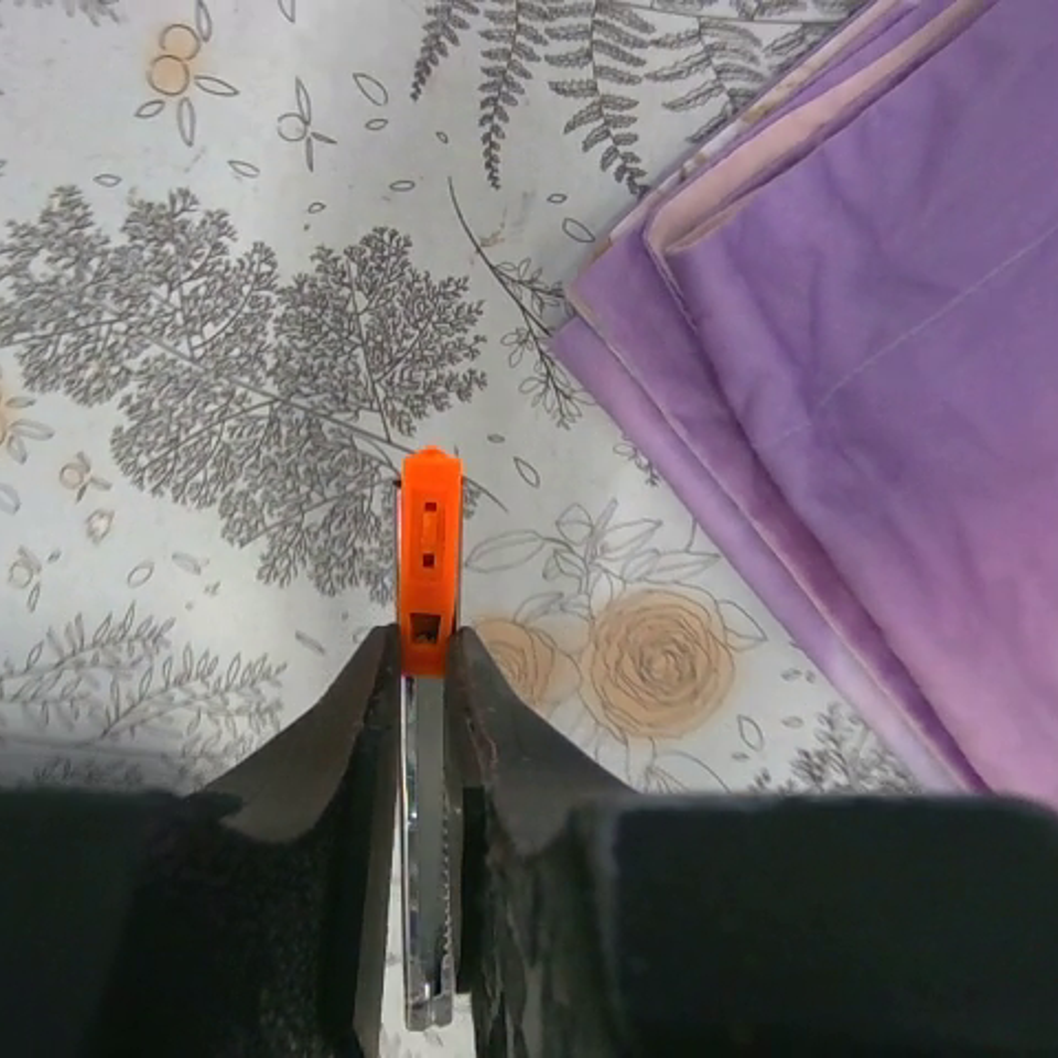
Would rotating the camera to the left push the purple cloth seen at <891, 380> further from the centre of view?
(A) no
(B) yes
(B) yes
Which way, left or right, is the correct direction to pan the camera to centre the purple cloth seen at <891, 380>?
(A) right
(B) left
(A) right
